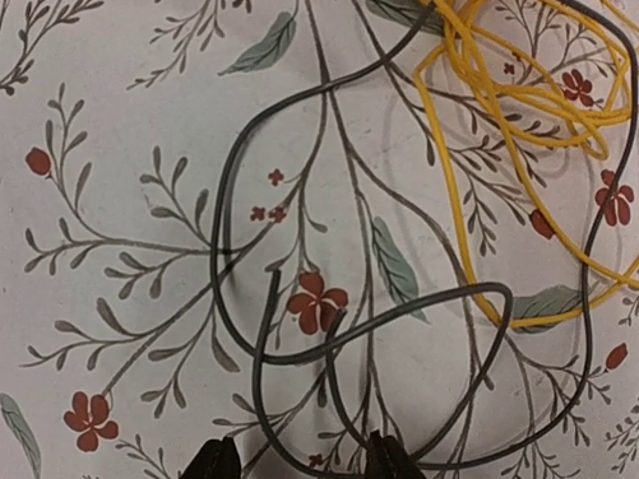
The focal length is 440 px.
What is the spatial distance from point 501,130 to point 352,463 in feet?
0.32

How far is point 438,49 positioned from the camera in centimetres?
11.4

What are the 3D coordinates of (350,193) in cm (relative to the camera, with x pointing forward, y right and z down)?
(11.1, 0.8, -1.2)

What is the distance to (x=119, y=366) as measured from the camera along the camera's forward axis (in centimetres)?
10.6

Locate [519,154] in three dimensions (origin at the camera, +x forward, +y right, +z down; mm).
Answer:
(113, 57, -24)

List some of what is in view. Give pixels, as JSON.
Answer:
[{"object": "dark cable", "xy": [218, 218]}]

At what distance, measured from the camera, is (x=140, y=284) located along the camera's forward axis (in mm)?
108

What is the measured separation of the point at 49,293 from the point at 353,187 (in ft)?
0.30

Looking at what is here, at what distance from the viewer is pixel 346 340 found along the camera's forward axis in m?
0.11

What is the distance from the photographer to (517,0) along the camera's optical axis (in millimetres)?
117

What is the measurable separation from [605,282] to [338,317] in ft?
0.27

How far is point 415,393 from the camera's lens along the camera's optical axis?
4.23 inches

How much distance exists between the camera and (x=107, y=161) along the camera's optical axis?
4.33 inches

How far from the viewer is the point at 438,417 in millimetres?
107

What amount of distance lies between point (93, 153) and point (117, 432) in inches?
3.13
